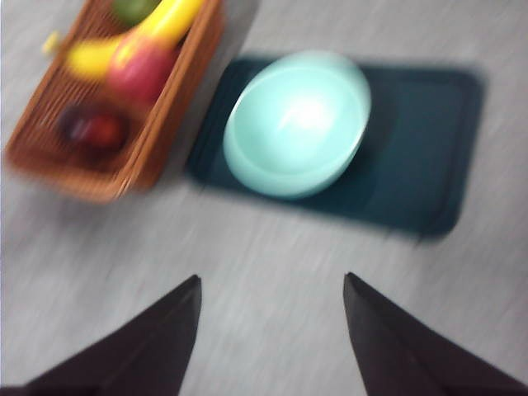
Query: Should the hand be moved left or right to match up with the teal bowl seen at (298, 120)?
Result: right
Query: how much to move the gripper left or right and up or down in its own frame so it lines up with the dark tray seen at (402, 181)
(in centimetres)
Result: 11.4 to the right / 3.3 down
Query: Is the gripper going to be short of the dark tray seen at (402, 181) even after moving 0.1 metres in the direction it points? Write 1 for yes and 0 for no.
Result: 1
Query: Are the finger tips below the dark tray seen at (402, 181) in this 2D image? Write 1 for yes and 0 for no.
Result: 1
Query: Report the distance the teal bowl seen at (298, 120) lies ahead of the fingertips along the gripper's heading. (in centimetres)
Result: 27.2
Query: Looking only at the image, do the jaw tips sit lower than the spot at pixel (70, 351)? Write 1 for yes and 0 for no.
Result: 0
